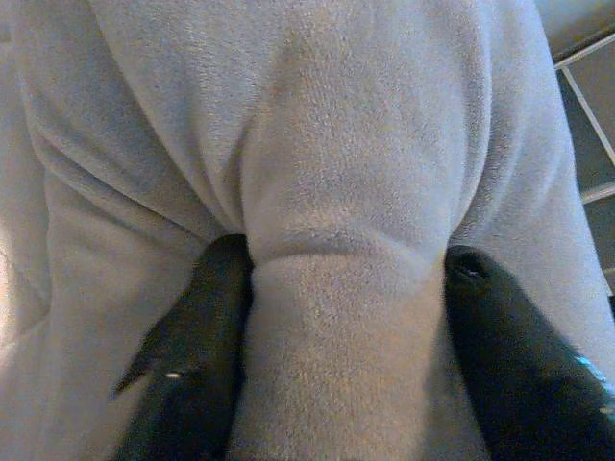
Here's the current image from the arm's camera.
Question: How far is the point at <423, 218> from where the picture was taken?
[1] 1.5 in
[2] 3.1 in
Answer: 2

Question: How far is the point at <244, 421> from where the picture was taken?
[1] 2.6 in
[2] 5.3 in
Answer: 1

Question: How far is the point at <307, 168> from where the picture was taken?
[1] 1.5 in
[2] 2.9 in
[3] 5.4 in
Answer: 2

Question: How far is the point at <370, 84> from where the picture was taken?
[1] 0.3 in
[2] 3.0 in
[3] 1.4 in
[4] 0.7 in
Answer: 2

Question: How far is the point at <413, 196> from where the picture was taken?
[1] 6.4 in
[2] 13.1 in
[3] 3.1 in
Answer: 3

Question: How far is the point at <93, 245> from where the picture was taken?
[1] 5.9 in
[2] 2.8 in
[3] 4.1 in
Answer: 3

